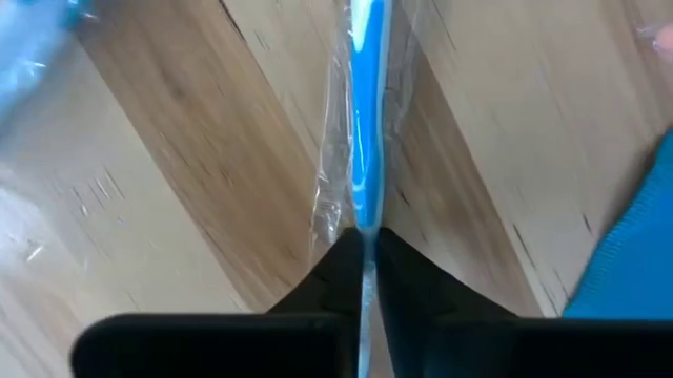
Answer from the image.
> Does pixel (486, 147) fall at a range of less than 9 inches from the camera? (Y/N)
Y.
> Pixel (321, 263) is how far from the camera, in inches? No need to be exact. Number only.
3
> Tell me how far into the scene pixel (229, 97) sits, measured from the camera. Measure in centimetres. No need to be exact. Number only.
10
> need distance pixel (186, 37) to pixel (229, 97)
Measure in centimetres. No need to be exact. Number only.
2
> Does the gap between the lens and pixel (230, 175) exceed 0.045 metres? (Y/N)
Y.
